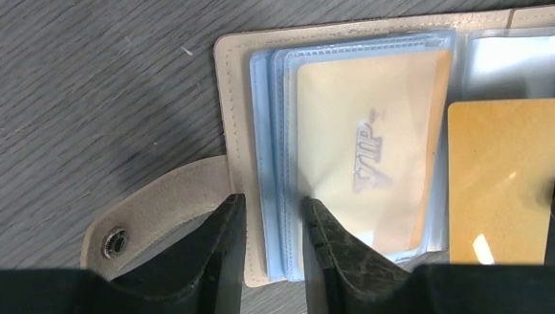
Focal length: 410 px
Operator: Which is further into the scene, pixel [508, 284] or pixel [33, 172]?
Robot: pixel [33, 172]
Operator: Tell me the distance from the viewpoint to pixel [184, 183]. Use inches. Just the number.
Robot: 5.7
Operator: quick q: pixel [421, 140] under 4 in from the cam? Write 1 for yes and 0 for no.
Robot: 0
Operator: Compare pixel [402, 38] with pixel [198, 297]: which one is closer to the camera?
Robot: pixel [198, 297]
